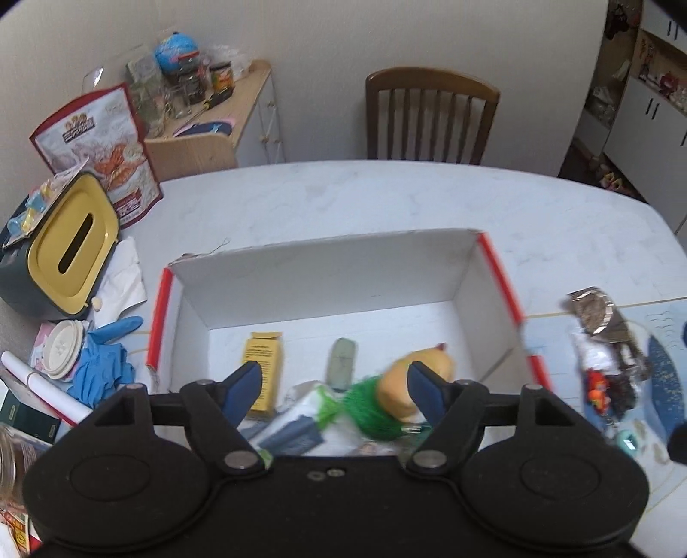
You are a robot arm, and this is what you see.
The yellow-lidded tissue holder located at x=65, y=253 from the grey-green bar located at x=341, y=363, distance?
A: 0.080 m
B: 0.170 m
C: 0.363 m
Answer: C
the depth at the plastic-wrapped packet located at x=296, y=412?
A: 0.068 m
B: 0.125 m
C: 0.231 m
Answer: C
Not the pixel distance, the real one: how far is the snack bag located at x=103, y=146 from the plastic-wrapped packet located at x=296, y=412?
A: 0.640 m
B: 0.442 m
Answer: B
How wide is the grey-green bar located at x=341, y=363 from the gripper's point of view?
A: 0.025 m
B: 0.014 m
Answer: A
